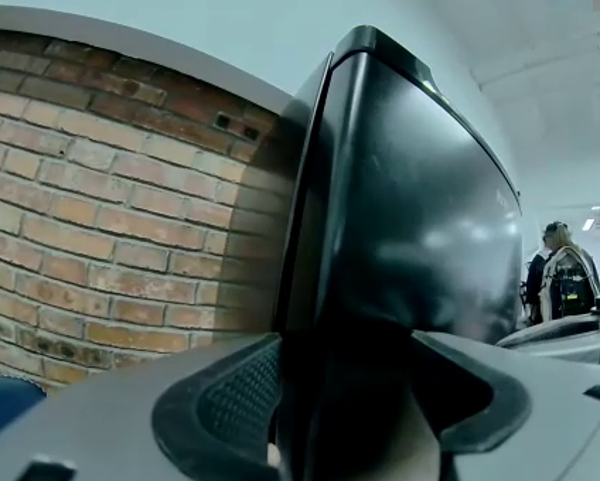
How far is pixel (343, 30) from where the picture was taken? Tell me briefly. Answer: The distance between the lens and pixel (343, 30) is 495 mm.
Distance of pixel (454, 217) from camera < 170 mm? Reply YES or NO. Answer: YES
Camera distance of pixel (180, 224)? Tell me briefly. Answer: Looking through the camera, pixel (180, 224) is about 473 mm away.
